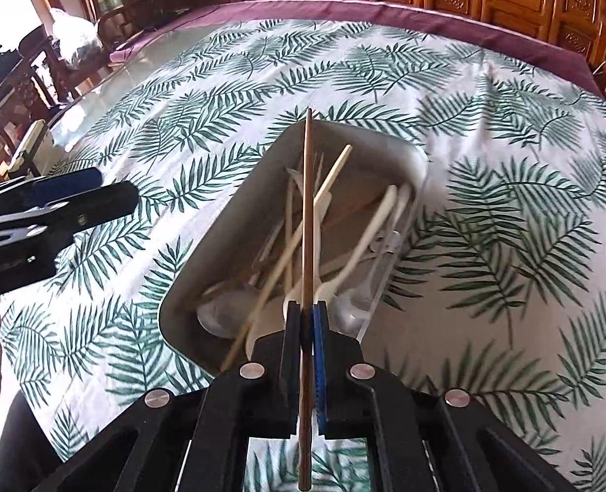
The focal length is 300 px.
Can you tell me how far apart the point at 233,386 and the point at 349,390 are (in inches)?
1.14

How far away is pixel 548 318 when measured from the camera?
0.584ft

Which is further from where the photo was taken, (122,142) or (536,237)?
(122,142)

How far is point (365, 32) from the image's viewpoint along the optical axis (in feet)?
1.476

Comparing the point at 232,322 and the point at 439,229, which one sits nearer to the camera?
the point at 232,322

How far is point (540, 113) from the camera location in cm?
29.0

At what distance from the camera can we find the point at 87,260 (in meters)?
0.282

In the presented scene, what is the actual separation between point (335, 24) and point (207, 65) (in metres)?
0.264

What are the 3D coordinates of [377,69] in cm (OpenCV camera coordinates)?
(10.6, -25.0, 37.1)

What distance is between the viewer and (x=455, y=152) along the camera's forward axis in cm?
27.3

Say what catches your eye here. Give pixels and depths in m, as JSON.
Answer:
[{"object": "brown chopstick", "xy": [307, 210], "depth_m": 0.152}, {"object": "metal tray", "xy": [219, 249], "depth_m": 0.215}]

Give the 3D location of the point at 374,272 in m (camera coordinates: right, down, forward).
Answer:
(0.054, 0.020, 0.224)

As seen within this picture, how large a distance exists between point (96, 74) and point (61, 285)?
64.66 inches

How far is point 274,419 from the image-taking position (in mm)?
64

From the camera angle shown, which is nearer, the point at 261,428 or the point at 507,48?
the point at 261,428

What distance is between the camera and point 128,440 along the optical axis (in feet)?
0.162

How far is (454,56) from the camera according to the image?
0.378m

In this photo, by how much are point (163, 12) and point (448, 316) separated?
1.877 meters
